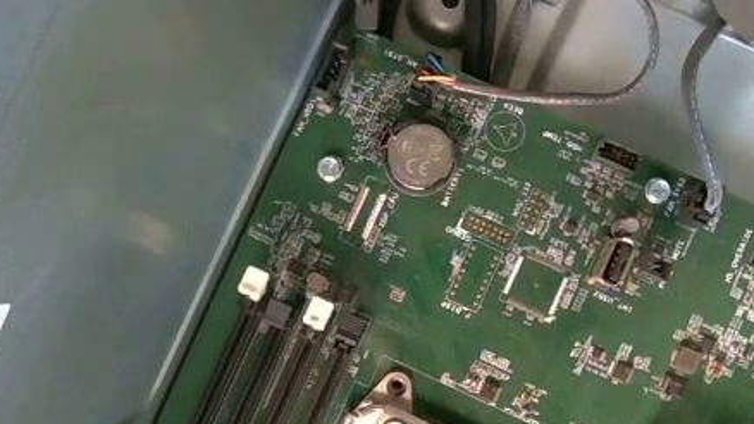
Q: Edge to edge, how wide is the coin battery?
A. 2.2cm B. 3.4cm
A: A
Q: How far does the green mobo lie from the point of view of this shot?
A. 10.2cm B. 20.8cm
A: B
Q: Can you tell how far the coin battery is from the camera?
A. 20.4cm B. 10.4cm C. 2.7cm D. 5.3cm
A: A
Q: Work out how far the green mobo at (553, 352) is from the coin battery at (420, 157).
A. 7.2cm B. 10.1cm
A: A
